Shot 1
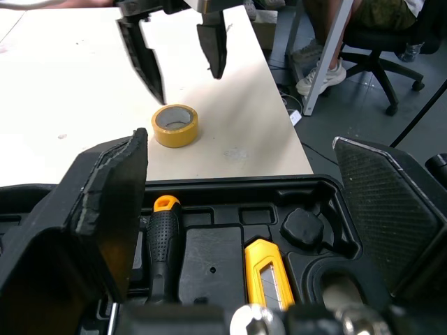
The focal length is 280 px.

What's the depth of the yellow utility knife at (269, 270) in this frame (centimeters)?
~19 cm
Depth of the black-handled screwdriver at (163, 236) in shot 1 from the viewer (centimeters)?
~20 cm
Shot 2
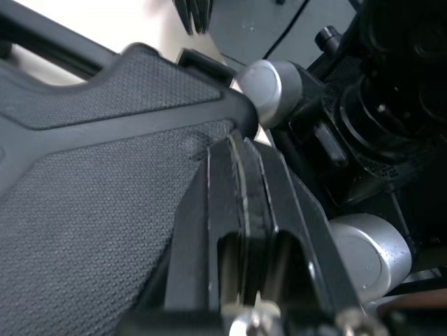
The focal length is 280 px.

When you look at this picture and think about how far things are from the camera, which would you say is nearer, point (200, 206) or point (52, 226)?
Point (200, 206)
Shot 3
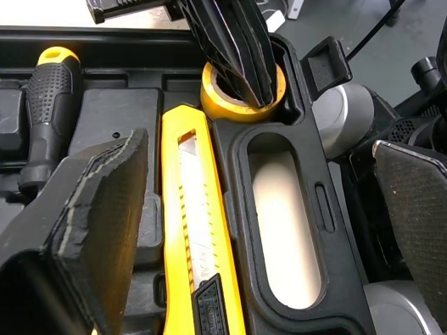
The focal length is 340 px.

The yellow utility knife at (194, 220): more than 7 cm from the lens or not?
Yes
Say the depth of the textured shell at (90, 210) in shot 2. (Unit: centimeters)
~10 cm
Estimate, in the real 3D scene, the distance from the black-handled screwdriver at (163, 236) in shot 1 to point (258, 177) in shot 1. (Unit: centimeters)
~9 cm
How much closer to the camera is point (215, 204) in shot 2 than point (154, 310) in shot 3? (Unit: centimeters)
8 cm
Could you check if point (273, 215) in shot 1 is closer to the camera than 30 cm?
Yes
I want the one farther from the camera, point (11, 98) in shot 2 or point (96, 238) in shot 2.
Point (11, 98) in shot 2
